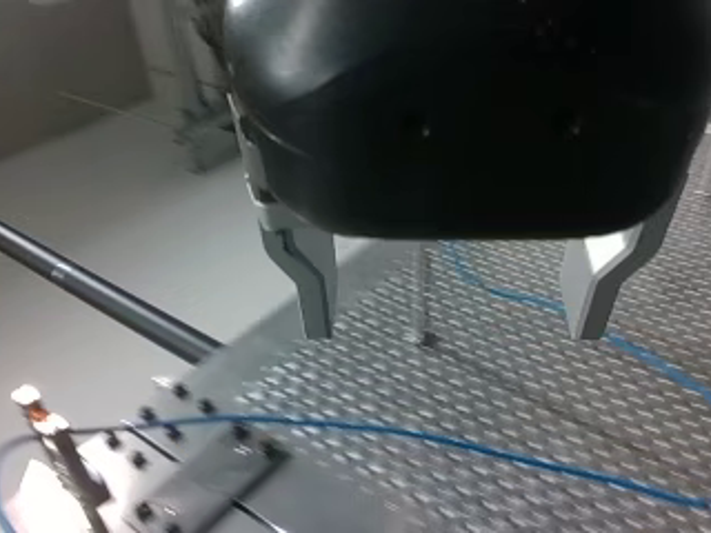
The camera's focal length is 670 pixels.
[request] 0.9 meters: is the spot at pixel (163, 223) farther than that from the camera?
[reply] Yes.
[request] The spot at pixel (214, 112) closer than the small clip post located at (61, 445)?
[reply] No.
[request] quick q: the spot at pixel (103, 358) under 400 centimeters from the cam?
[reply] Yes.
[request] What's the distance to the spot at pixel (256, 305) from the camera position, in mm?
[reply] ~1744 millimeters.
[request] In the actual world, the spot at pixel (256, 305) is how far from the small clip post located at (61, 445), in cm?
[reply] ~146.1 centimeters.
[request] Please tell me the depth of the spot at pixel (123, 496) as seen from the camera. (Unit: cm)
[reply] ~45.8 centimeters.
